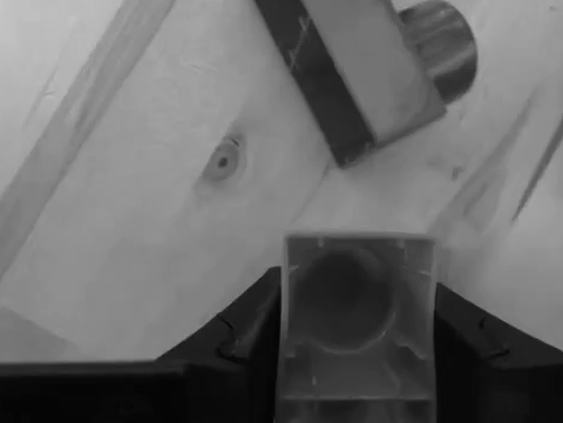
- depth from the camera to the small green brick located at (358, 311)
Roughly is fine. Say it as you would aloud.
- eight centimetres
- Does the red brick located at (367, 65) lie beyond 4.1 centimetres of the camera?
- yes
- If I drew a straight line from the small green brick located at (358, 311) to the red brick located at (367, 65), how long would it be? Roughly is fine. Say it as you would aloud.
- five centimetres
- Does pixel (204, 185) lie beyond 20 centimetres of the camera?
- no
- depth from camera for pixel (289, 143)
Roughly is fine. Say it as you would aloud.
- eleven centimetres
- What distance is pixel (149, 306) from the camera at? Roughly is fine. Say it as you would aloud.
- eleven centimetres
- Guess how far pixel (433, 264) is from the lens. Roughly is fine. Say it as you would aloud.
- seven centimetres
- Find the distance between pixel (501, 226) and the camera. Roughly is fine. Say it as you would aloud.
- eleven centimetres
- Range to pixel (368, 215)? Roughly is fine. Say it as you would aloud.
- eleven centimetres
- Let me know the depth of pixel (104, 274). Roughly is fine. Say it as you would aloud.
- eleven centimetres
